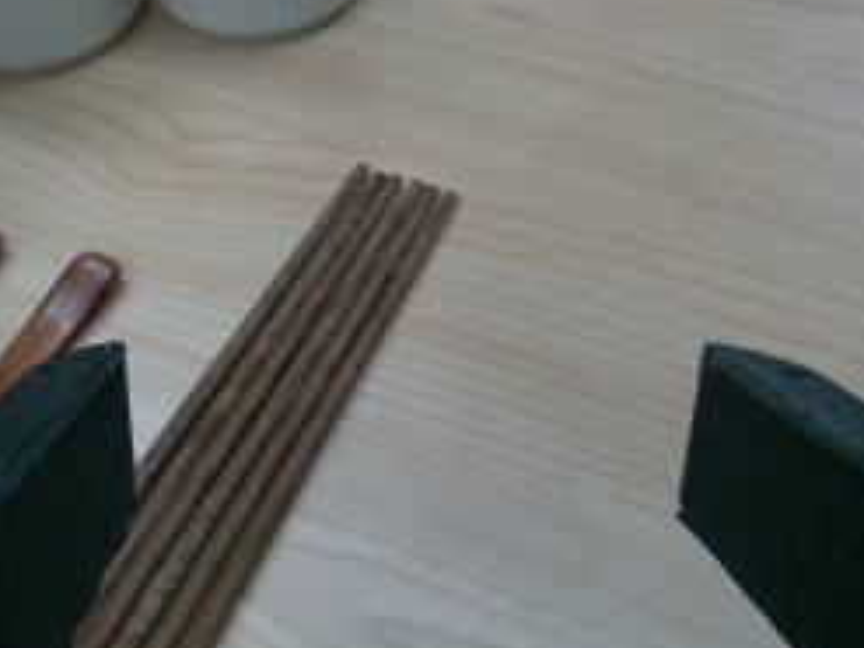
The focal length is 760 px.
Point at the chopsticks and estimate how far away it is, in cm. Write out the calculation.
Location: (302, 373)
Endpoints: (155, 446), (274, 533)
Span in pixels = √((274 − 155)² + (533 − 446)²) = 147 px
Real span ≈ 3.6 cm
Depth = focal length × real span / span in pixels = 760 × 3.6 / 147 = 18.6 cm
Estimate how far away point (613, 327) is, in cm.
20.0
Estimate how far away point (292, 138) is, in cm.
25.1
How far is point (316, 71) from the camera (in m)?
0.27
